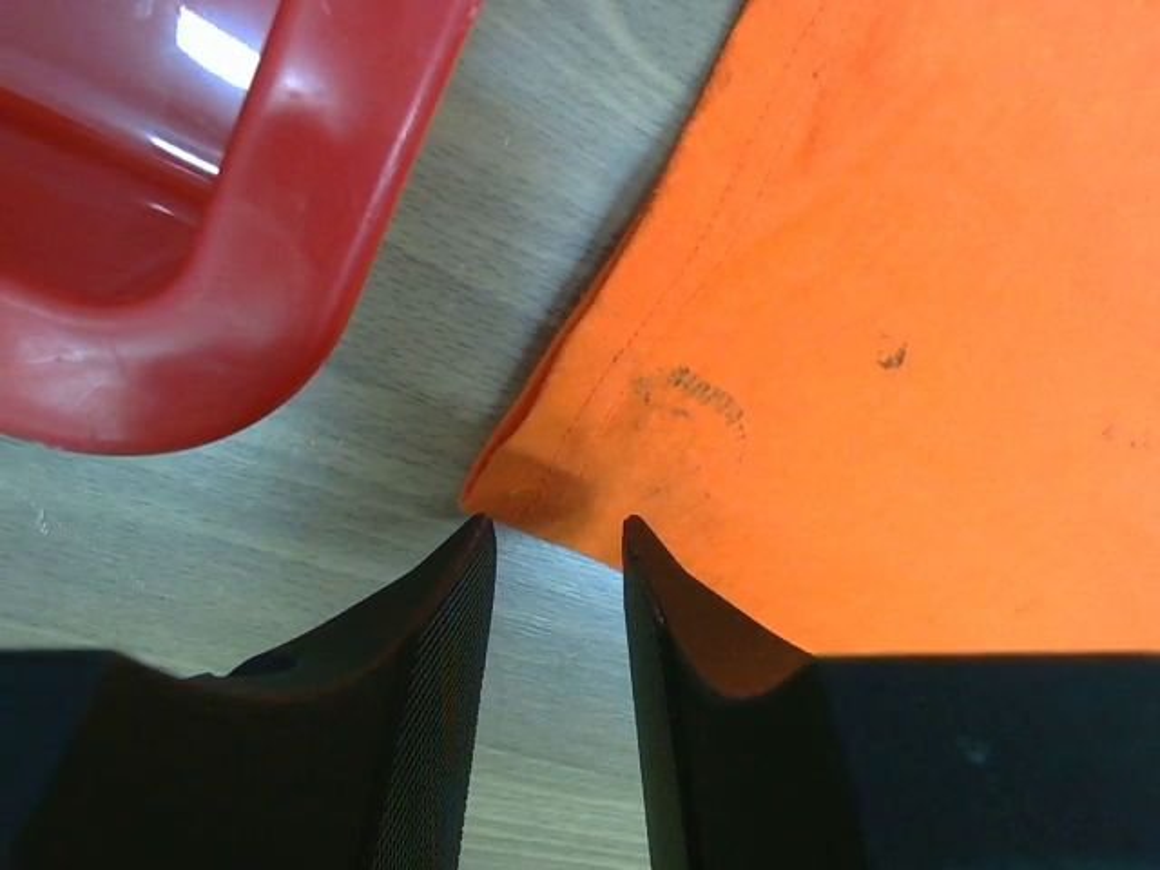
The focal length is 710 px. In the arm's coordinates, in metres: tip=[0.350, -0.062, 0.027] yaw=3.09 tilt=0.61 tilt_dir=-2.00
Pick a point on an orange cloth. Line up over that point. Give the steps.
Orange cloth: at (860, 361)
Going straight down, the gripper lands at: (545, 515)
Offset right in the picture: about 0.076 m
Offset up in the picture: about 0.031 m
Picture right, in the arm's axes = (cos(yaw), sin(yaw)) = (cos(3.09), sin(3.09)) = (-0.999, 0.052)
Picture up, in the arm's axes = (-sin(yaw), cos(yaw)) = (-0.052, -0.999)
Move = offset right * picture right + offset up * picture up = 0.076 * (-0.999, 0.052) + 0.031 * (-0.052, -0.999) = (-0.078, -0.027) m
Target = tip + move = (0.350, -0.062) + (-0.078, -0.027) = (0.272, -0.089) m
Distance to move = sqrt((-0.078)^2 + (-0.027)^2) = 0.083 m
Already lined up (within 0.02 m)? 0.083 >= 0.02, so no
